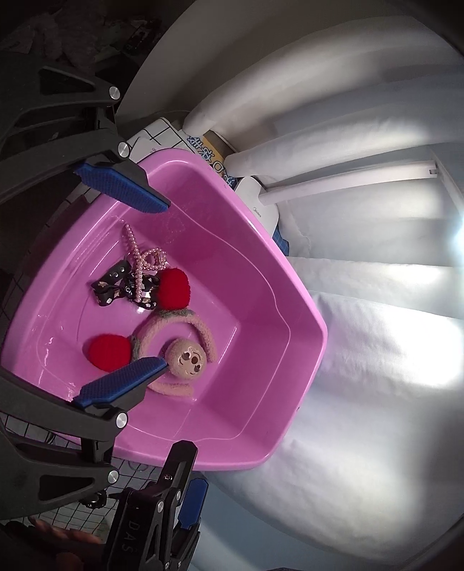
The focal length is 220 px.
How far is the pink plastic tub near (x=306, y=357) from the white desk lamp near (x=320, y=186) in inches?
11.8 in.
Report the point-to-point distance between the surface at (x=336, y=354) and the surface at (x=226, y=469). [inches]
9.2 in.
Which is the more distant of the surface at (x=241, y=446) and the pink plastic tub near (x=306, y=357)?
The pink plastic tub near (x=306, y=357).
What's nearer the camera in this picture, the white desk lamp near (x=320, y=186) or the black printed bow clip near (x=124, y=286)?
The black printed bow clip.
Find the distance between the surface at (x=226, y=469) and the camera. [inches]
7.9 in.
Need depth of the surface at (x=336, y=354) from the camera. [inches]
11.8 in.
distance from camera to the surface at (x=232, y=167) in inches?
15.8 in.
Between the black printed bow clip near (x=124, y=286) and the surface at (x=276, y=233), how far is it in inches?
14.8 in.
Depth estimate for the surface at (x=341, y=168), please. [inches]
12.0 in.
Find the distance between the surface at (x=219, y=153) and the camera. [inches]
15.9 in.
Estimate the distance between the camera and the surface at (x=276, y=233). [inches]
20.3 in.
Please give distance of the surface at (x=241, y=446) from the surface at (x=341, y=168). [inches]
19.1 in.
